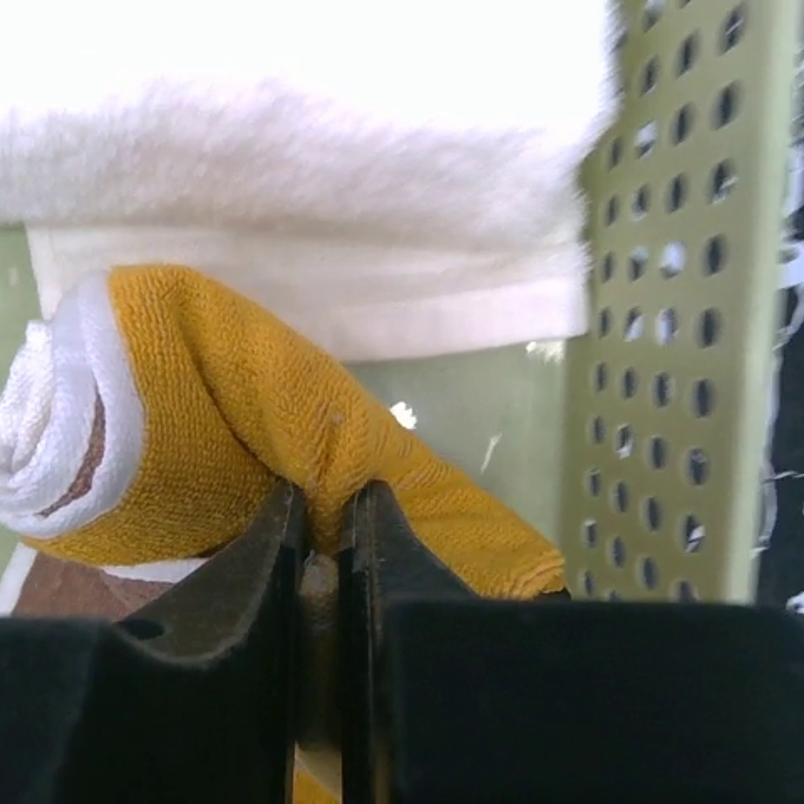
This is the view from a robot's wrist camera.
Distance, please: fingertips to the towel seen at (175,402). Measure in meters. 0.036m
